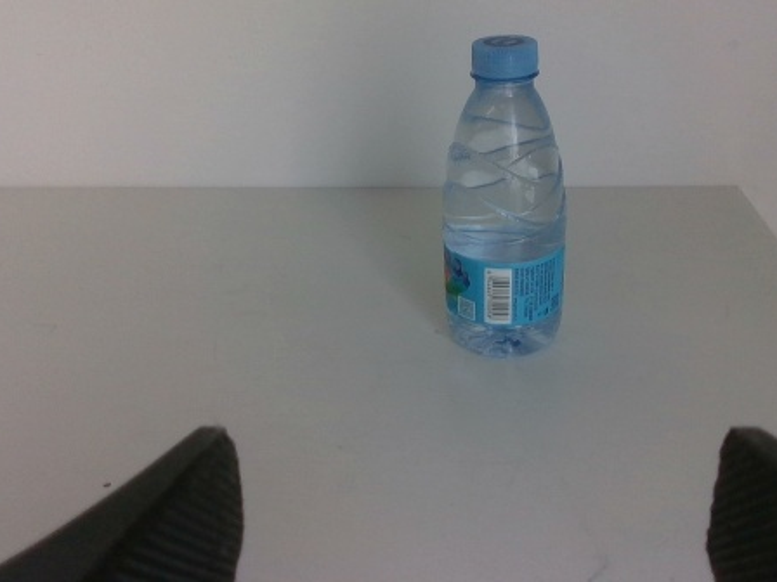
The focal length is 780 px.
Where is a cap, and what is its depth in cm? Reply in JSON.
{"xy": [505, 54], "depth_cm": 34.8}
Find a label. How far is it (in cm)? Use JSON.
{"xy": [503, 283], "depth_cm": 38.3}
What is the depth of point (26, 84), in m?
0.611
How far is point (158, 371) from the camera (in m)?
0.420
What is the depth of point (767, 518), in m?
0.101
